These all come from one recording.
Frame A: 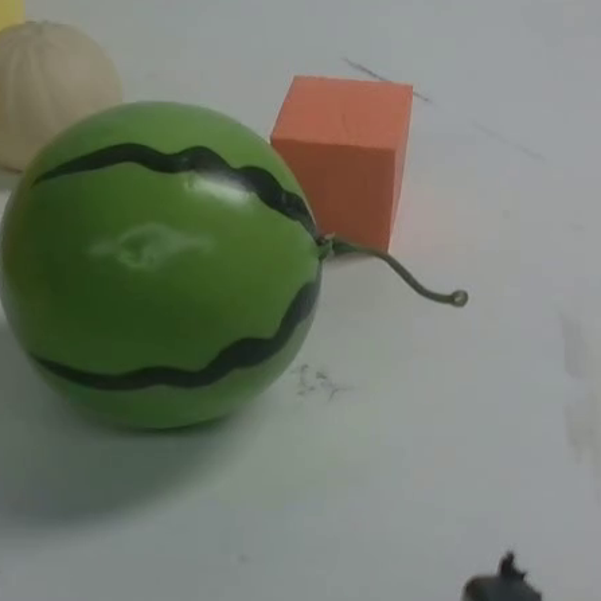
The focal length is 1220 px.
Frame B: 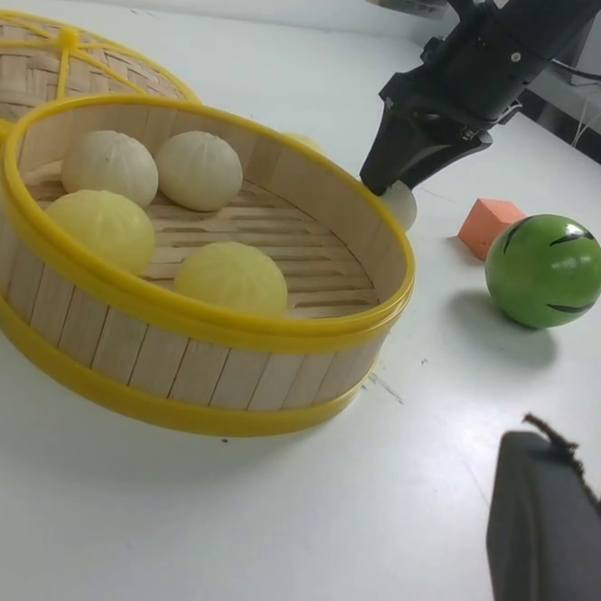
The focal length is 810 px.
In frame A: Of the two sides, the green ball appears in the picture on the left.
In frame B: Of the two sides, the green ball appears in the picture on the right.
